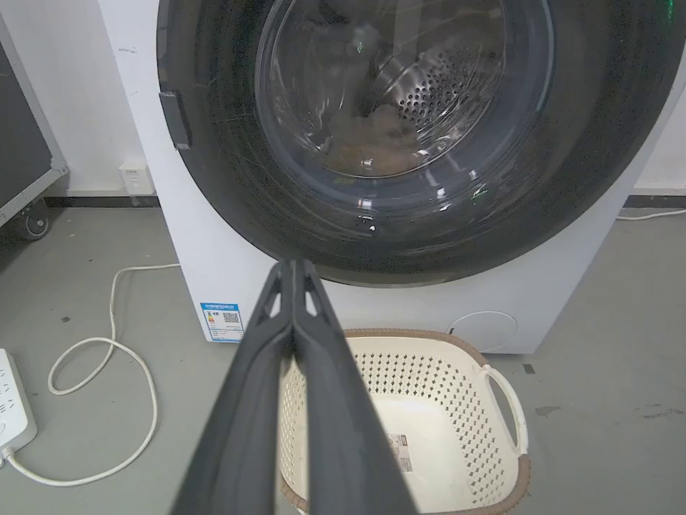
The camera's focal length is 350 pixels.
1. The spot at pixel (x=255, y=207) and the spot at pixel (x=143, y=453): which is further from the camera? Reply in plain English.
The spot at pixel (x=143, y=453) sits farther back.
2. What's the distance from my viewpoint to the spot at pixel (x=211, y=185)? Reply in plain English.
Somewhere near 0.406 m.
3. Roughly how far is the spot at pixel (x=464, y=380) from the perforated steel drum @ (x=436, y=85) in the actual scene? Reply in plain English.
Estimated: 0.407 m.
4. Please identify which of the perforated steel drum @ (x=436, y=85) and the spot at pixel (x=464, y=380) is nearest the camera. Reply in plain English.
The perforated steel drum @ (x=436, y=85) is closer to the camera.
5. Give me the range from the camera to the spot at pixel (x=491, y=493). Reply in plain English.
Roughly 0.439 m from the viewpoint.
6. Of the spot at pixel (x=646, y=393) and the spot at pixel (x=493, y=177), which lies nearer to the camera? Reply in plain English.
The spot at pixel (x=493, y=177), it seems.
7. what is distance between the spot at pixel (x=646, y=393) and the spot at pixel (x=143, y=453)
Reply in plain English.
Roughly 0.858 m in a straight line.
8. In three-dimensional space, how far apart are the spot at pixel (x=255, y=207) and the spot at pixel (x=493, y=177)? Reply in plain English.
roughly 0.286 m
